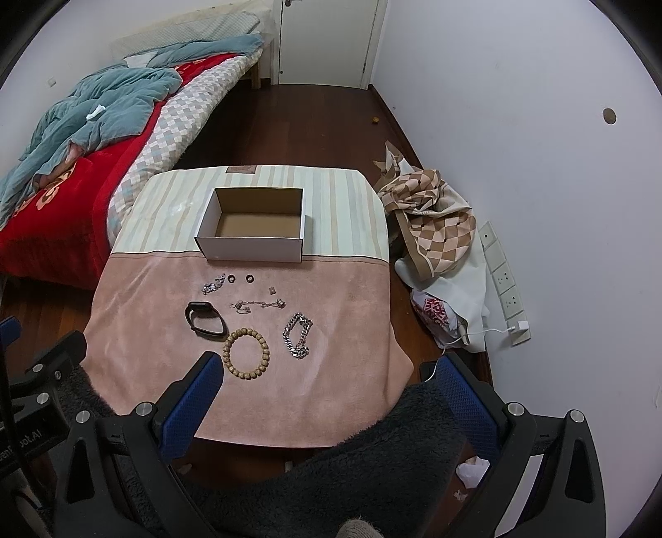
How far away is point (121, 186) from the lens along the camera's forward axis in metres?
0.45

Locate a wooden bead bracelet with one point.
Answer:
(245, 353)

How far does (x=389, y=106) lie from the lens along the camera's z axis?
5.133 ft

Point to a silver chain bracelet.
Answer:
(298,336)

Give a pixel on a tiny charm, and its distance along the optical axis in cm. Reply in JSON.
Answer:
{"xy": [271, 289], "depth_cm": 40.8}

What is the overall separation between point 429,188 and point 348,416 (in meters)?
0.80

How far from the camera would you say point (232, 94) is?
1.66 m

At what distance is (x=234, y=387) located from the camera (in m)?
0.33

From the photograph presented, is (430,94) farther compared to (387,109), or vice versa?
(387,109)

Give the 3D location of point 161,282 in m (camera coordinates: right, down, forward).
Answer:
(-0.304, 0.003, 0.391)

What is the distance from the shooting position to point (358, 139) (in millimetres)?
1425

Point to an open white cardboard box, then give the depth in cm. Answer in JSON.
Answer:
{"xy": [252, 248], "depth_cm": 40.0}

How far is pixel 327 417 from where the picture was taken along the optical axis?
331mm

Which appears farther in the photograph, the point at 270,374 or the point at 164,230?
the point at 164,230

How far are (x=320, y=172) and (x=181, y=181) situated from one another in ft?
1.12

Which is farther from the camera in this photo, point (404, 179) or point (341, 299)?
point (404, 179)

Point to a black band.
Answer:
(205,320)

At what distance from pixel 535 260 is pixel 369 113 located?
1.68 m

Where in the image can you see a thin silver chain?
(259, 305)

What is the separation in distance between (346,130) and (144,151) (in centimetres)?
129.3

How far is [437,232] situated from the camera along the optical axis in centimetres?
83.4

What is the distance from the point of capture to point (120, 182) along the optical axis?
0.45m

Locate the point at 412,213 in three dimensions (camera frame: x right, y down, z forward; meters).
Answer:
(0.297, -0.243, 0.863)
